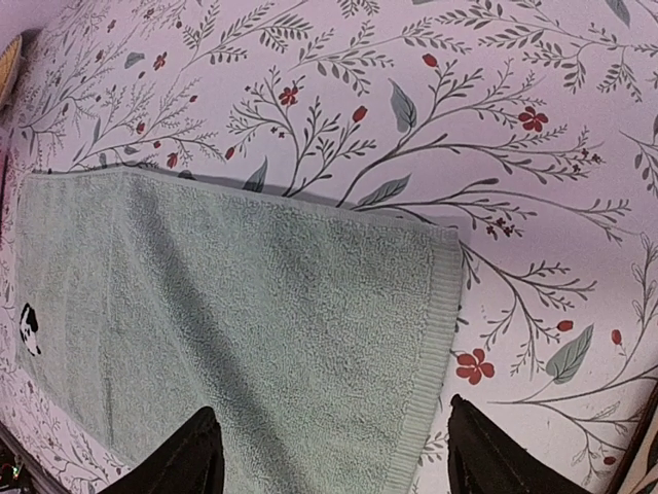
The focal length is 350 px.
So how far away from us is the point at (508, 164) in this picture, in inches? Format: JSON
Answer:
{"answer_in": 6.0}
Depth to the point at (311, 43), please. In inches, please. Format: JSON
Answer:
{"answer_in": 7.6}
Need depth of the point at (283, 63) from the camera. In inches, please. Format: JSON
Answer:
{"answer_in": 7.9}
